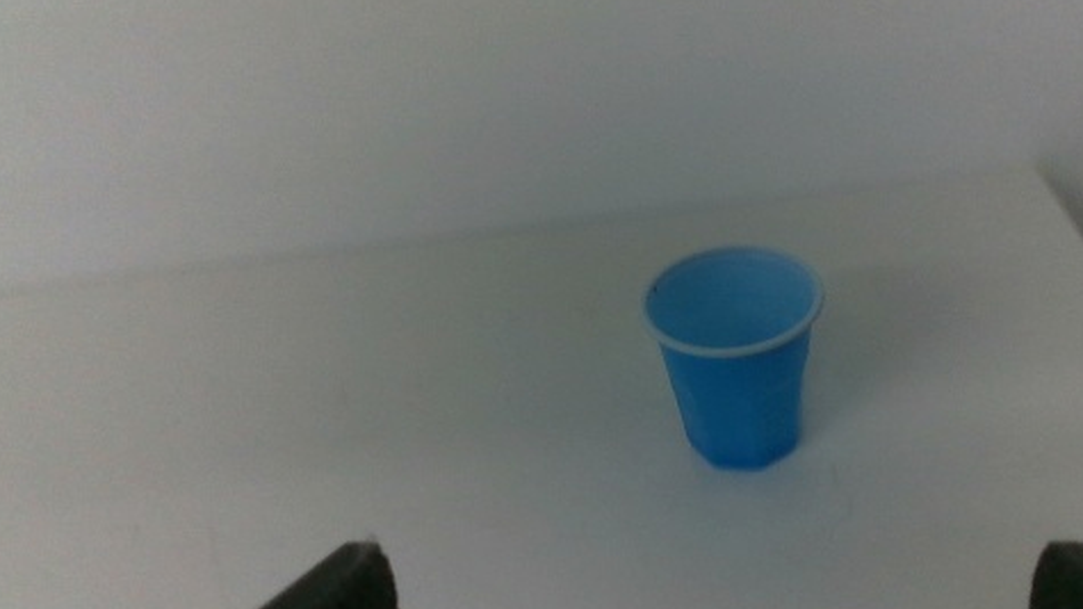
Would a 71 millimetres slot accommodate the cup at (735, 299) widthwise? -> Yes
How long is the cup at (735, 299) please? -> 89 millimetres
